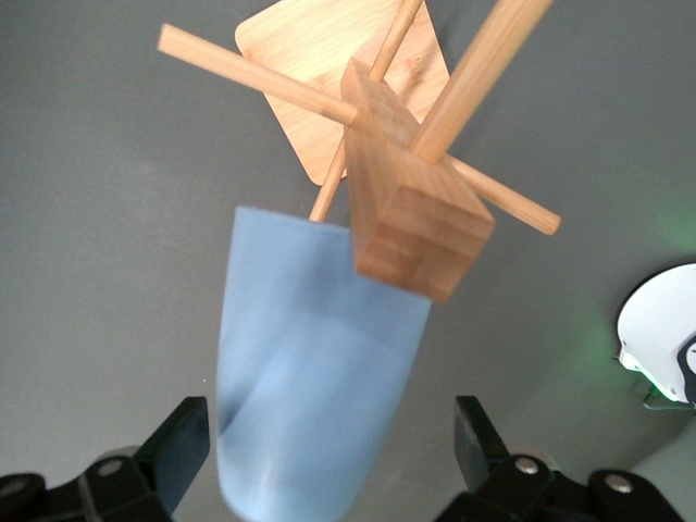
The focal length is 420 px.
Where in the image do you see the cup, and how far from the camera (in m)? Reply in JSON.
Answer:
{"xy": [315, 371], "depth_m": 0.128}

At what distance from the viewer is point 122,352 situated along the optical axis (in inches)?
21.46

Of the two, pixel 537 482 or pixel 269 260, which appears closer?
pixel 537 482

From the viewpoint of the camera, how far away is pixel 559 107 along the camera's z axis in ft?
1.32

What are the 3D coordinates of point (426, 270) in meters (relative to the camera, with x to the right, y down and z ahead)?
(0.018, 0.002, 0.098)

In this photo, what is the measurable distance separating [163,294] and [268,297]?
424 mm

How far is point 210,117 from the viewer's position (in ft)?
1.32

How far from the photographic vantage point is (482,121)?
16.07 inches

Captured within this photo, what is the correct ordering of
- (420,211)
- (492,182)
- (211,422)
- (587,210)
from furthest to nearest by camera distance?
(211,422) → (587,210) → (492,182) → (420,211)

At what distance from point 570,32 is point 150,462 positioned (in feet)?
1.45

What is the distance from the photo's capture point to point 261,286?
0.423 feet

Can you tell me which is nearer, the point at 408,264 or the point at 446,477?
the point at 408,264

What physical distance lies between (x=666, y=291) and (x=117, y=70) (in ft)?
2.03

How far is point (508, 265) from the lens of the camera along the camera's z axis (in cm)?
49.1

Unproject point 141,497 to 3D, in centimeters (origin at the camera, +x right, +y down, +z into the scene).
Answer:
(-4.5, 5.0, 8.9)

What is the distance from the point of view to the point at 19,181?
1.401 ft

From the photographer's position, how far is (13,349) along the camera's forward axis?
537 mm

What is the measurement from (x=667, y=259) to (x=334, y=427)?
1.713ft
